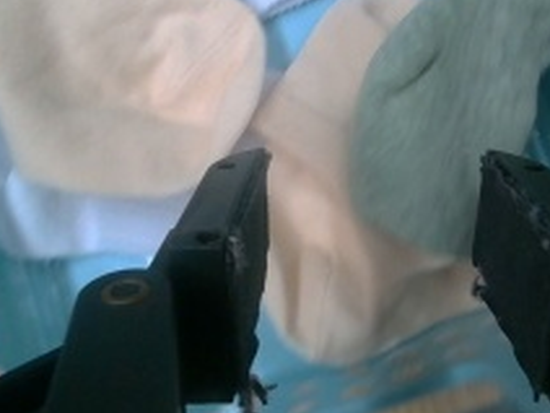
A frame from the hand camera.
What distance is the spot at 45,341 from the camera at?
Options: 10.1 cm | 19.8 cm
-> 19.8 cm
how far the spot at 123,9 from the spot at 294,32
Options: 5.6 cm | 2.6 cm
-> 5.6 cm
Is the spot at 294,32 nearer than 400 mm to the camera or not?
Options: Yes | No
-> Yes
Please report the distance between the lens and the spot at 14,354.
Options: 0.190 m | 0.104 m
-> 0.190 m
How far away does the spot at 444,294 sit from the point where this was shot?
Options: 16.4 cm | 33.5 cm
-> 16.4 cm
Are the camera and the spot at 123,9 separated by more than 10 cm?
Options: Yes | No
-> Yes
